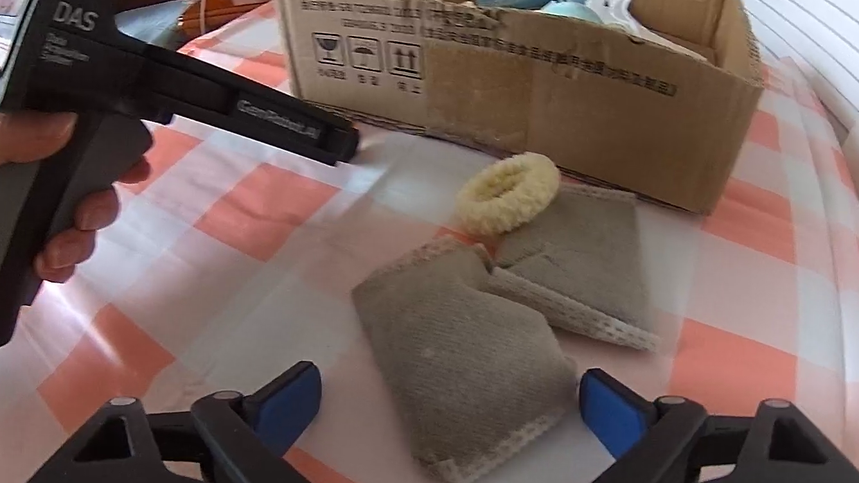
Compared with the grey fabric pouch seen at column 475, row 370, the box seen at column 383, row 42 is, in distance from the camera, farther.
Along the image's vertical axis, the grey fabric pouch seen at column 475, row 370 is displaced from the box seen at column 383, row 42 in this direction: down.
